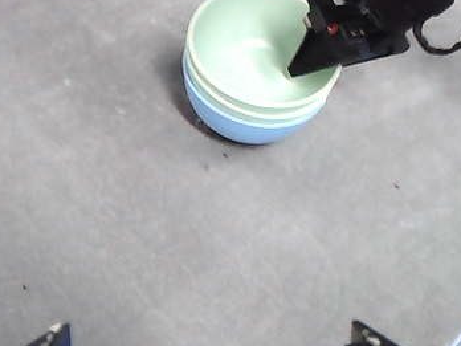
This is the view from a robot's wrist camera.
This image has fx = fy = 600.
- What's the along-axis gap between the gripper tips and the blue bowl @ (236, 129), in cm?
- 41.5 centimetres
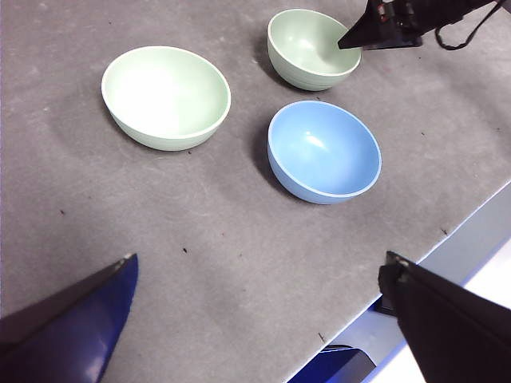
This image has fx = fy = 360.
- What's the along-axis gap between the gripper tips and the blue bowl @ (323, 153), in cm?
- 34.0 centimetres
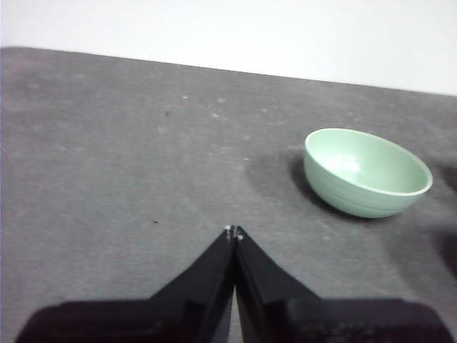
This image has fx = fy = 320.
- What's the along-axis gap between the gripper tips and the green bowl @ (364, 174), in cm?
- 27.1 centimetres
